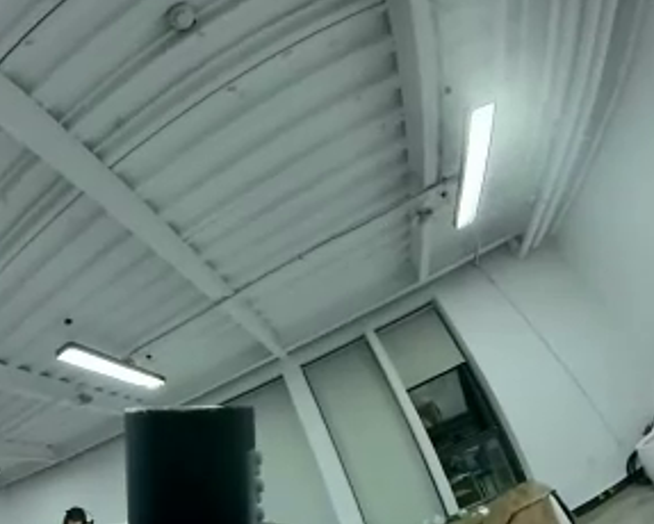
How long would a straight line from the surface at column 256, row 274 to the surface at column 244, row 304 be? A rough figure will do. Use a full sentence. distance from the surface at column 256, row 274 to the surface at column 244, row 304 is roughly 0.3 m
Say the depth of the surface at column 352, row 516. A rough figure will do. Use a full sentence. The depth of the surface at column 352, row 516 is 2.9 m.
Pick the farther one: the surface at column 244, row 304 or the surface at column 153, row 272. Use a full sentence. Between the surface at column 244, row 304 and the surface at column 153, row 272, the one lying at greater depth is the surface at column 244, row 304.
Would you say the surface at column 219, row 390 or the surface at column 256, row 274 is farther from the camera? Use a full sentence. In terms of distance to the camera, between the surface at column 219, row 390 and the surface at column 256, row 274 the larger belongs to the surface at column 219, row 390.
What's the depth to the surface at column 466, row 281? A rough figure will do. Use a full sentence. Seen from the camera, the surface at column 466, row 281 lies at a depth of 4.0 m.
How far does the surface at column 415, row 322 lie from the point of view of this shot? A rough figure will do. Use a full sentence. The z-distance from the camera to the surface at column 415, row 322 is 3.9 m.
